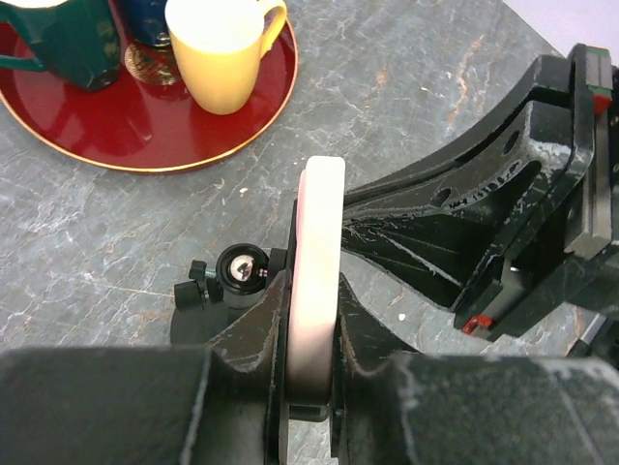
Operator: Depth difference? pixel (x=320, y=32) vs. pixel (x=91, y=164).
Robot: 107 mm
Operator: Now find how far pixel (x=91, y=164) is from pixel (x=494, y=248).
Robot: 376 mm
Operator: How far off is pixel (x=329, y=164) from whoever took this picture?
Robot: 111 mm
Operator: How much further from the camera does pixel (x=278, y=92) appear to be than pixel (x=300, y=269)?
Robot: 327 mm
